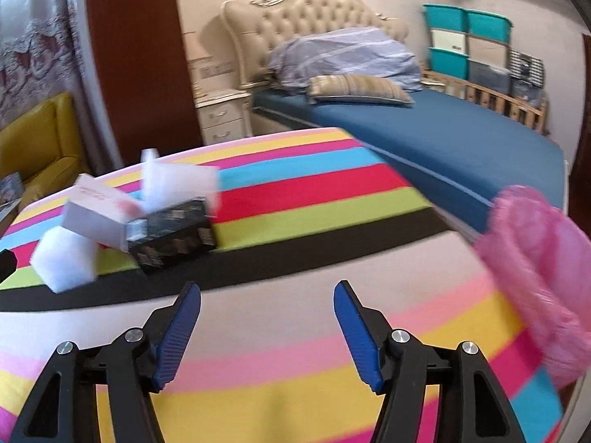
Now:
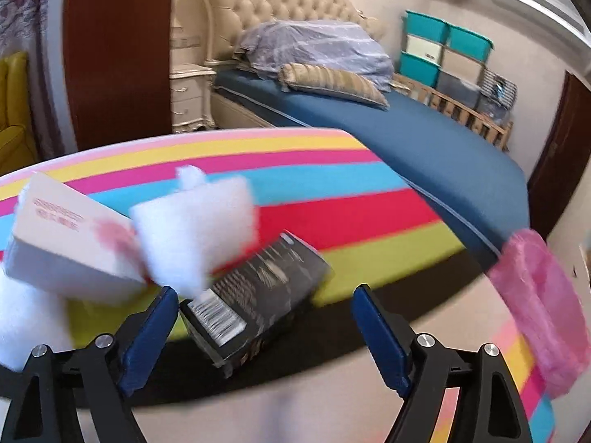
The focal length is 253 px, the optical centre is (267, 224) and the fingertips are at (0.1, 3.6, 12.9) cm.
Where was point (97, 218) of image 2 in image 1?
[120, 198]
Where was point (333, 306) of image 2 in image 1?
[284, 241]
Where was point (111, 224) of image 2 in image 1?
[129, 202]
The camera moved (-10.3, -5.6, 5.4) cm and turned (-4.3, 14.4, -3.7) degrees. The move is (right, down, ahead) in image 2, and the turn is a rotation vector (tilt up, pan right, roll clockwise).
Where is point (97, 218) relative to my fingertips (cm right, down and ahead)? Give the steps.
Same point in image 1: (120, 198)
Lens distortion: too large to triangulate
Estimated depth ≈ 14.0 cm
Right of the camera ≈ -11.3 cm
Down from the camera ≈ -0.4 cm
Offset = (right, down, depth) - fingertips = (-11.3, -0.4, 14.0) - (0.1, 3.6, 12.9) = (-11.4, -4.0, 1.1) cm
Between the fingers? no
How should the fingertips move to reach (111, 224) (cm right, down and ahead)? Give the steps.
Same point in image 1: (129, 202)
Lens distortion: too large to triangulate
Estimated depth ≈ 15.0 cm
Right of the camera ≈ -10.7 cm
Down from the camera ≈ 0.0 cm
Offset = (right, down, depth) - fingertips = (-10.7, 0.0, 15.0) - (0.1, 3.6, 12.9) = (-10.8, -3.6, 2.1) cm
Between the fingers? no
